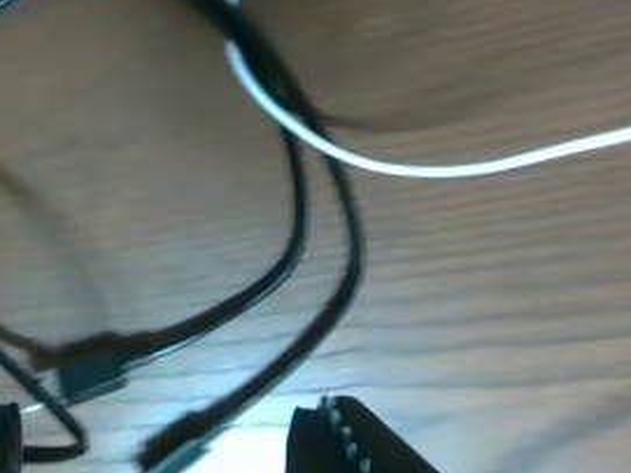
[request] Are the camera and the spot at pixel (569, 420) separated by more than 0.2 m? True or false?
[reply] true
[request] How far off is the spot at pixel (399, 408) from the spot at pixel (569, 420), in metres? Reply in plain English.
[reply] I'd say 0.053 m.
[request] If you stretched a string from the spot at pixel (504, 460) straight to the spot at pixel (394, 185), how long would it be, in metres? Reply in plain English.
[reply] Somewhere around 0.094 m.
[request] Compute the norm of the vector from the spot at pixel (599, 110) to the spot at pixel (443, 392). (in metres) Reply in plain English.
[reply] Best guess: 0.101 m.
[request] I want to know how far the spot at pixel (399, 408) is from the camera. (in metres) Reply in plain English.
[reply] That's 0.258 m.
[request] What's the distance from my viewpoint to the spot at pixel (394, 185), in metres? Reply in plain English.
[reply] The depth is 0.251 m.
